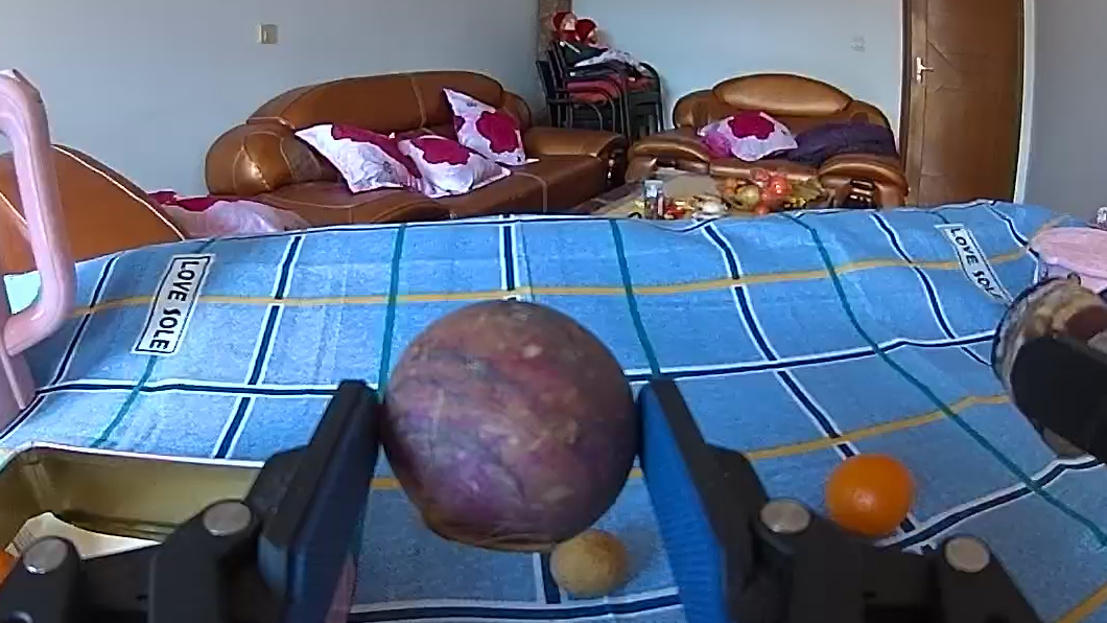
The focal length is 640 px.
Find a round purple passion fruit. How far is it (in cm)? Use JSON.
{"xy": [510, 411], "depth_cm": 10.2}
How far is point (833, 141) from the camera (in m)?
3.16
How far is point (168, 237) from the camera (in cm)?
102.6
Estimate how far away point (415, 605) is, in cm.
20.1
